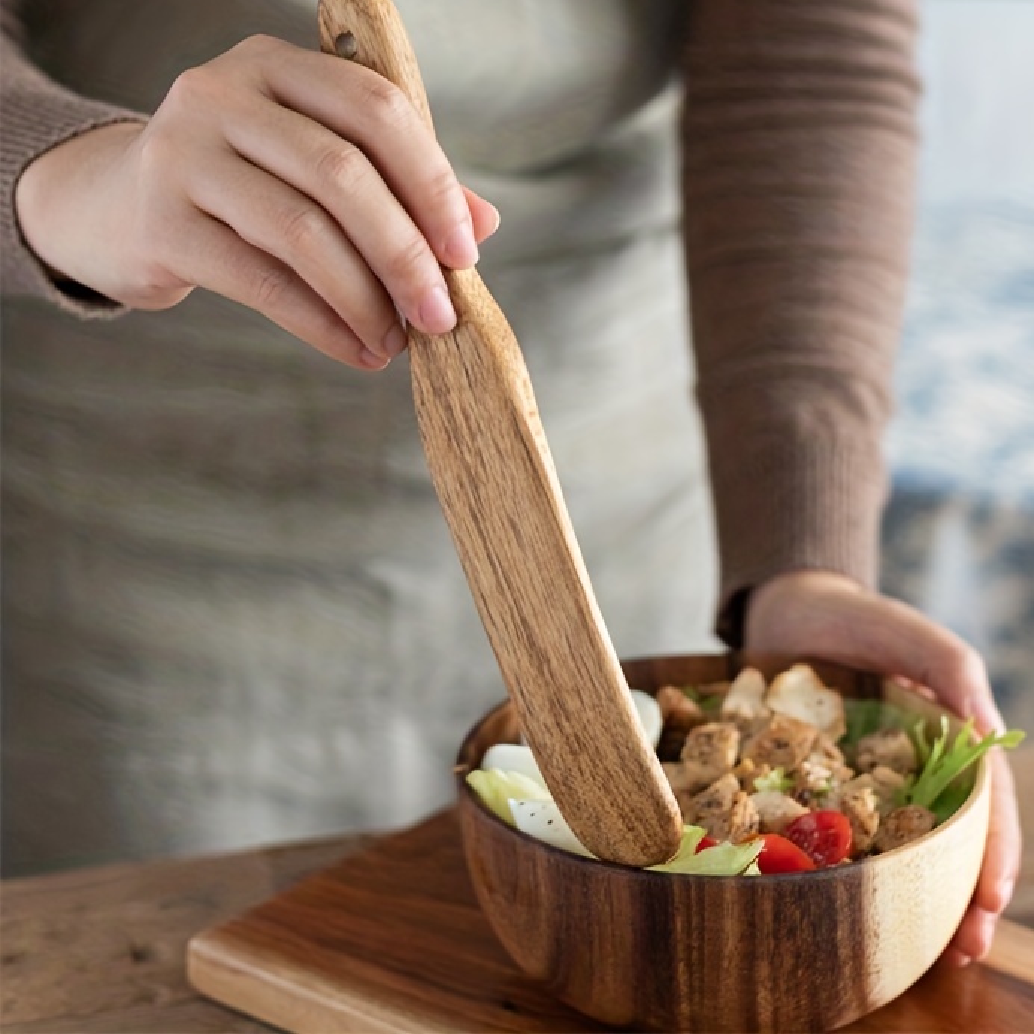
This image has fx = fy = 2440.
distance from the diced chicken piece at pixel (807,700) to the green lettuce leaf at pixel (951,765) (cm):
6
estimated 3D distance, pixel (913,710) to the wooden spatula at pixel (517,526) (cm):
19
the diced chicken piece at pixel (807,700)/the wooden spatula at pixel (517,526) farther from lens:
diced chicken piece
pixel (818,792)–the bowl rim at pixel (700,877) distance (cm):
8
closer one (pixel (913,710), the bowl rim):
bowl rim
sensor-to-green lettuce leaf at pixel (951,765) distance (cm):
81
pixel (746,224) depth value (cm):
106
pixel (746,224) → pixel (396,313) length (cm):
35
